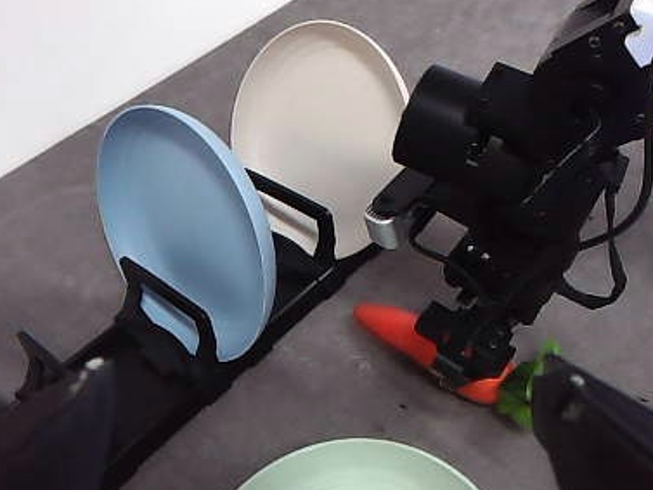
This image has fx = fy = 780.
The distance from the camera to the rack at pixel (175, 381) is 24.0 in.
The distance of the rack at pixel (175, 381) from point (238, 315) is about 3.2 in.
The distance from the camera to point (416, 101) is 16.6 in.
The real-world distance between point (196, 340) and the beige plate at pixel (312, 127) is approximately 8.4 in.
